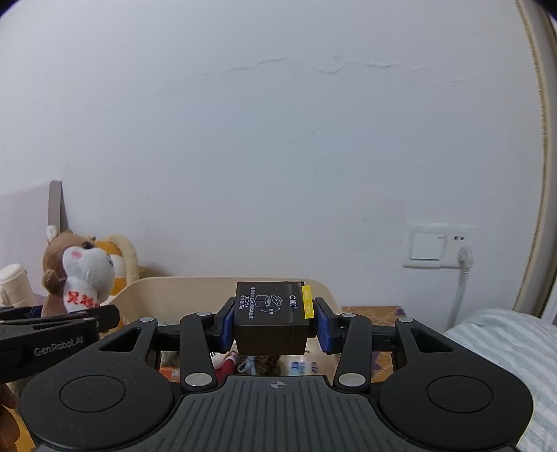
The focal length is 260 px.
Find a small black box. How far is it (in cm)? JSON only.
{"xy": [271, 324], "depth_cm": 11.7}
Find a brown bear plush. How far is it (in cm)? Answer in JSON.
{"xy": [78, 276], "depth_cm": 16.0}
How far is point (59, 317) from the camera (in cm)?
10.2
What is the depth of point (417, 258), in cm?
45.6
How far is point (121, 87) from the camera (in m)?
0.400
